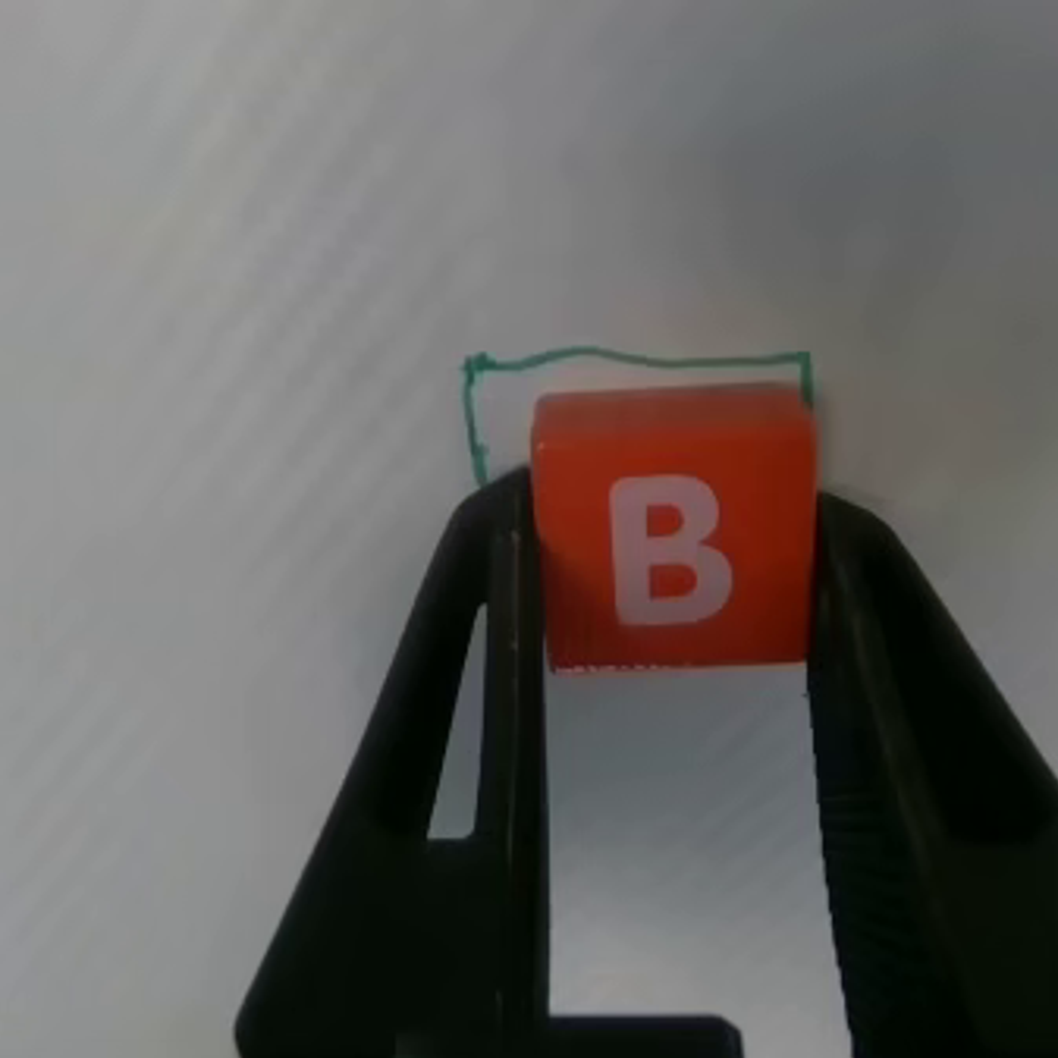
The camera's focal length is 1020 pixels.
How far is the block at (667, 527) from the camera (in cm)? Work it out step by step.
Real size ≈ 2.9 cm
Edge pixels: (537, 532), (813, 523)
Size in the image = √((813 − 537)² + (532 − 523)²) = 276 px
Distance = focal length × real size / size in the image = 1020 × 2.9 / 276 = 10.7 cm
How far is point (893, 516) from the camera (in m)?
0.13
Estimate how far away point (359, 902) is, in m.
0.07
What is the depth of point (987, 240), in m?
0.11
